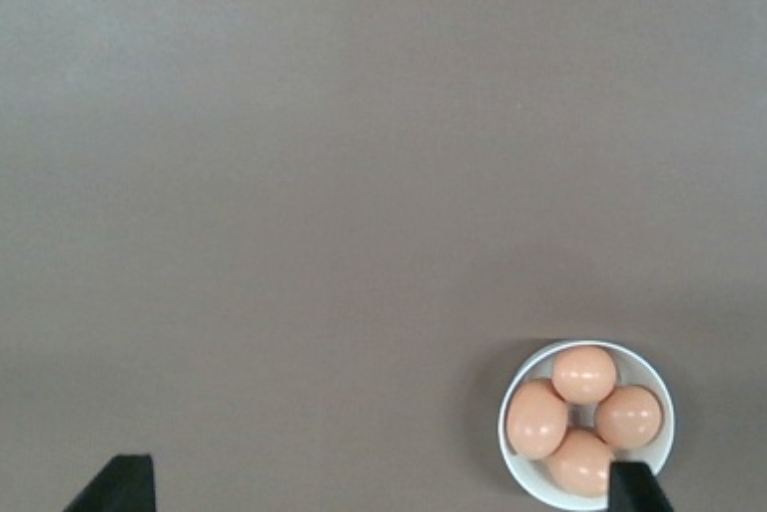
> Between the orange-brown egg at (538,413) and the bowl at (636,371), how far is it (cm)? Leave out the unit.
8
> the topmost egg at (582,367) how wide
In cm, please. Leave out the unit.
4
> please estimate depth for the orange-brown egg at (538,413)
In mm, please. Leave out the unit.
514
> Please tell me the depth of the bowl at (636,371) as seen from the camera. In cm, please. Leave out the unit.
53
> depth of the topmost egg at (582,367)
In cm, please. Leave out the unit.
51
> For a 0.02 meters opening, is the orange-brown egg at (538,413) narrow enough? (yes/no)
no
